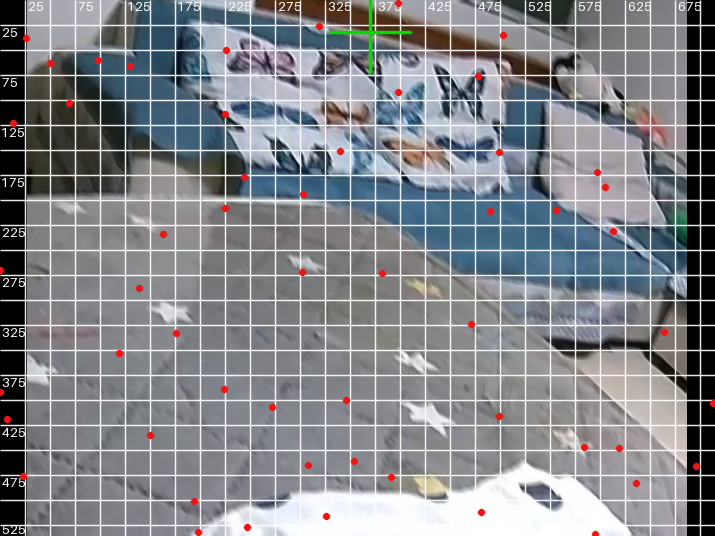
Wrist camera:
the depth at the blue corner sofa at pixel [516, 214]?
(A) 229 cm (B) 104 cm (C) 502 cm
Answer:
A
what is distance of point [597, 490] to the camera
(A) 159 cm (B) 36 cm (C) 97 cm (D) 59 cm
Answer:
B
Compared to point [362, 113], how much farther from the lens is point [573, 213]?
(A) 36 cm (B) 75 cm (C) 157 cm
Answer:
A
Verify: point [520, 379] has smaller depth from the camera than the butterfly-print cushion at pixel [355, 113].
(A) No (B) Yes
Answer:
B
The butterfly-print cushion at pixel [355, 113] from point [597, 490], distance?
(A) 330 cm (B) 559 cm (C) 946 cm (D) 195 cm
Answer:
D
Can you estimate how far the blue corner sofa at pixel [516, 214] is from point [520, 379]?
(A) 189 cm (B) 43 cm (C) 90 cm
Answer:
A
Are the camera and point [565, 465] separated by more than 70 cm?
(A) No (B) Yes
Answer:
A
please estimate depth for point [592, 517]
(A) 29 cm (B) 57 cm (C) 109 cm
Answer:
A
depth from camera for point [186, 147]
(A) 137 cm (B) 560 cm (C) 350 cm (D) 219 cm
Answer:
A
